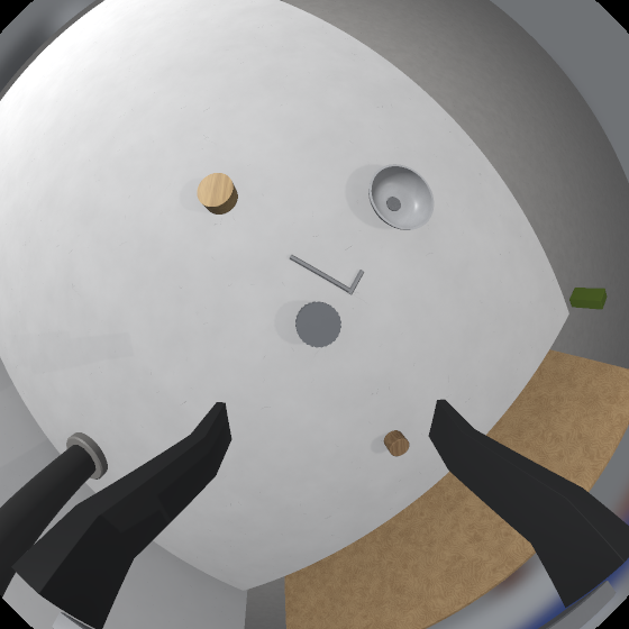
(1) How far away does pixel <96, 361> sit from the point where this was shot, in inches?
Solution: 11.4 in
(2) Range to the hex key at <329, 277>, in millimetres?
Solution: 307 mm
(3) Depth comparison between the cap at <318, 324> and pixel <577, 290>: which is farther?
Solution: pixel <577, 290>
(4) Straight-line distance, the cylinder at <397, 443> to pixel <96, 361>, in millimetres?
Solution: 446 mm
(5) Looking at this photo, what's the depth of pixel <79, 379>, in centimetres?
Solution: 28.7 cm
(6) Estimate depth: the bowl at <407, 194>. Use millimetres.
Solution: 310 mm
